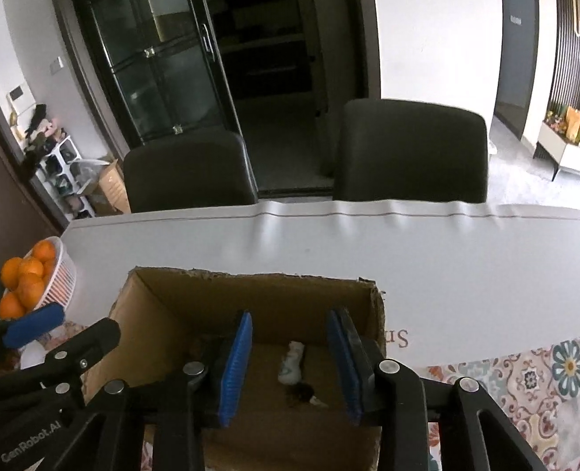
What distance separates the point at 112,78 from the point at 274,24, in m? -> 1.882 metres
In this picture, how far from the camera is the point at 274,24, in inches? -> 87.1 inches
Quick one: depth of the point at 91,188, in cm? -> 136.5 centimetres
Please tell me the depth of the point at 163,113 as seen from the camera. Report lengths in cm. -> 134.6 centimetres
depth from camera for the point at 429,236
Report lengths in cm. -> 39.9 centimetres
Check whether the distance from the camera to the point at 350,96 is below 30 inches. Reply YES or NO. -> NO
